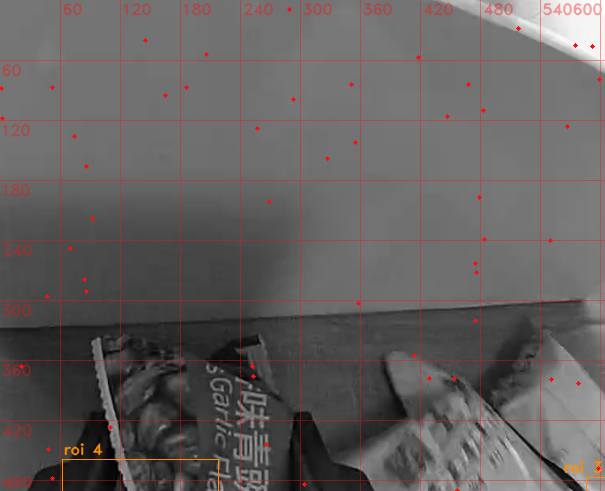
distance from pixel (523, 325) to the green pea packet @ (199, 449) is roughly 17.1 cm
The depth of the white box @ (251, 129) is 9.4 cm.
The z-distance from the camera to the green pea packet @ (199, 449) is 8.9 cm.
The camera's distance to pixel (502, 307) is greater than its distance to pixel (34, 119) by 13.2 cm.
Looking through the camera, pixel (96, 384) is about 13.2 cm away.
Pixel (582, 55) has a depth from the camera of 9.6 cm.
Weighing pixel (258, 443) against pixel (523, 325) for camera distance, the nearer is pixel (258, 443).
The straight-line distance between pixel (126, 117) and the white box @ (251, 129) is 2.4 cm.
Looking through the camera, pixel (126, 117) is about 8.4 cm away.
